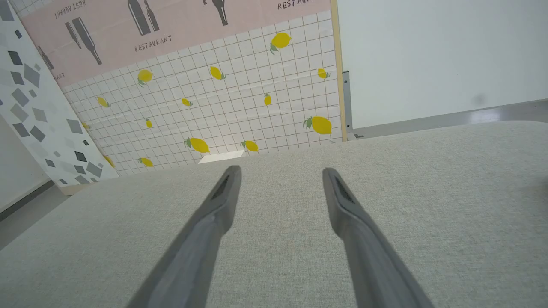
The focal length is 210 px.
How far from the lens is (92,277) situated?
0.244 metres

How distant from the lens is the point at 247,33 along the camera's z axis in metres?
0.761

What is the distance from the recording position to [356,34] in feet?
2.872

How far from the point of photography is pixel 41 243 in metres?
0.349

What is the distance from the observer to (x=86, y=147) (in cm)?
112.1

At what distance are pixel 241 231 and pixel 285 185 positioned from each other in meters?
0.097

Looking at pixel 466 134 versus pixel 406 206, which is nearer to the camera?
pixel 406 206

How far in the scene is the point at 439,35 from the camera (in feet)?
2.753

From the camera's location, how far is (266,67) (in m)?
0.812

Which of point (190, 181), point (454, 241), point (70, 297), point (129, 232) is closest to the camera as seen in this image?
point (454, 241)

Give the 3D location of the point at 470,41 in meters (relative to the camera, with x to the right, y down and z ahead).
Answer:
(0.819, -0.465, 0.833)

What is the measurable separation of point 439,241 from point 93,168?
1.580 m

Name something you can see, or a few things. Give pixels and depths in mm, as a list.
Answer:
- fabric [428, 184]: 251 mm

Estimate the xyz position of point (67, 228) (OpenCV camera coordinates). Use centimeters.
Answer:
(-38.3, 14.0, 37.1)

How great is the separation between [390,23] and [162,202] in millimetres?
1032

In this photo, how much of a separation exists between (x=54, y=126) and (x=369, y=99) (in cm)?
164.7

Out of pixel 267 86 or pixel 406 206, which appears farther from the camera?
pixel 267 86

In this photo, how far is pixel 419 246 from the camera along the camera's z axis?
185 millimetres
